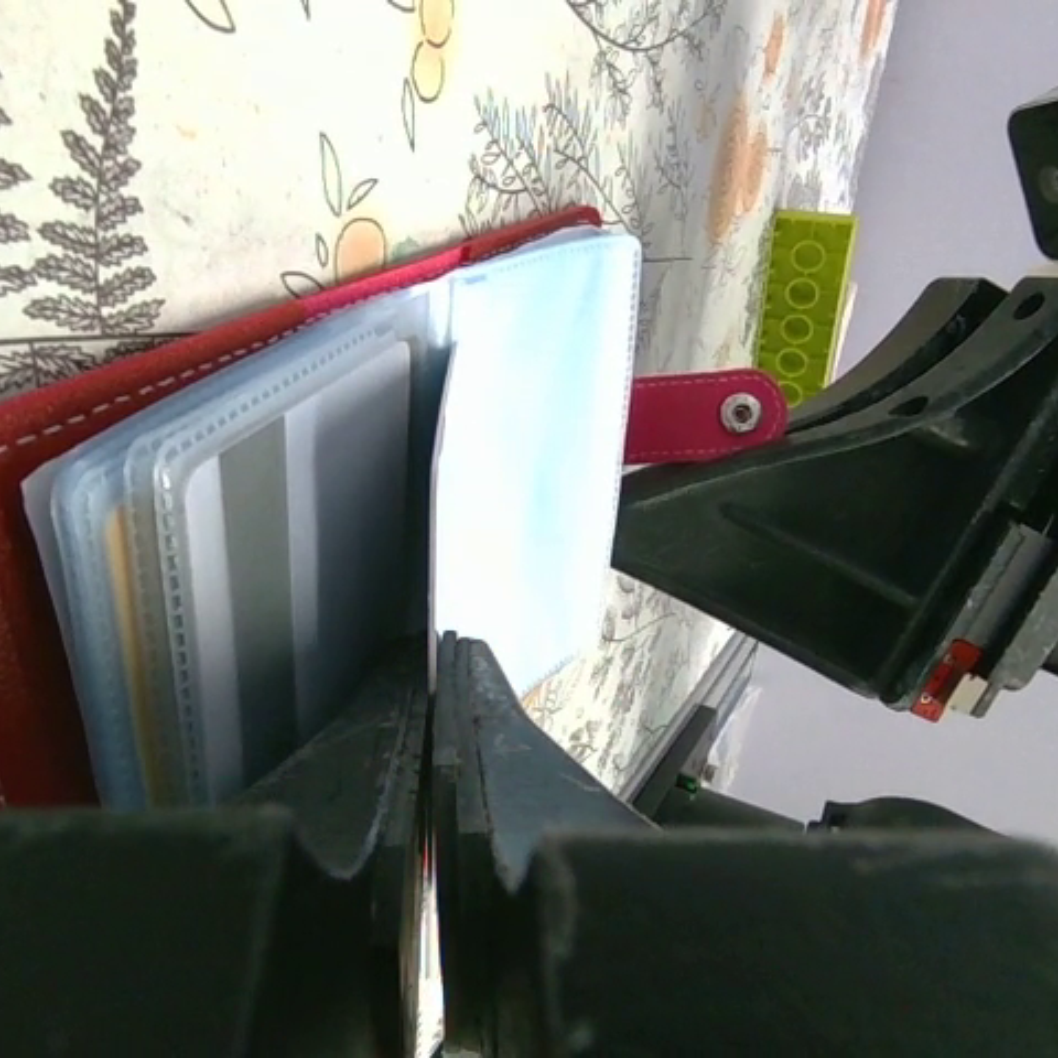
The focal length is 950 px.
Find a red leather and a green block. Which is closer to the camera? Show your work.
Red leather: at (675, 408), depth ≈ 21.3 cm
Green block: at (812, 236), depth ≈ 38.5 cm
Comparison: 21.3 < 38.5
Closer to the camera: red leather
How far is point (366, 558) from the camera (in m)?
0.130
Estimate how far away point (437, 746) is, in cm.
9.6
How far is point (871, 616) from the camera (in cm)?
21.7
